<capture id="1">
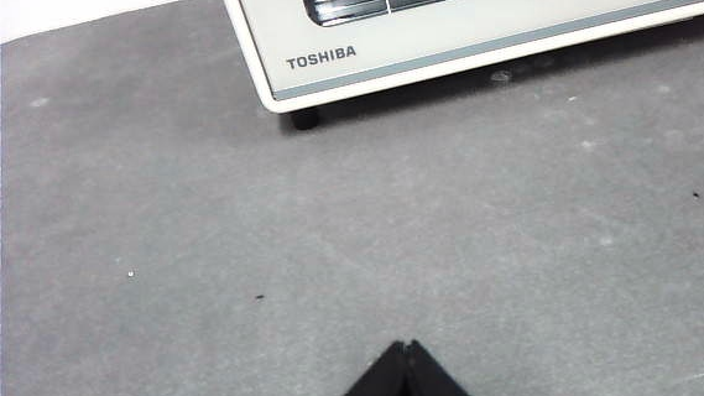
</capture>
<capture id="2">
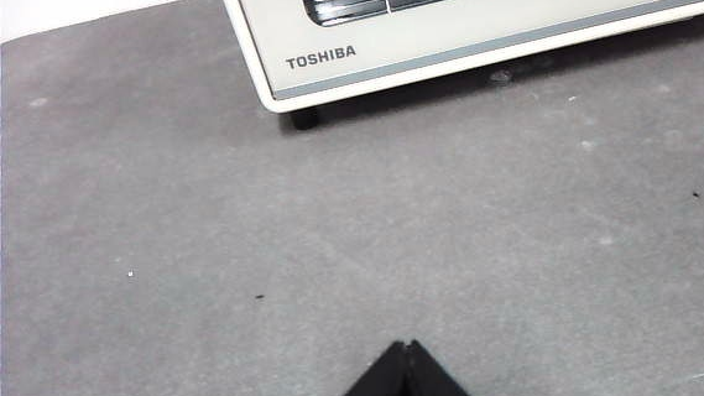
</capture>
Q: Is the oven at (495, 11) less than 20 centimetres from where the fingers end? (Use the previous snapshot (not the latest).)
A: No
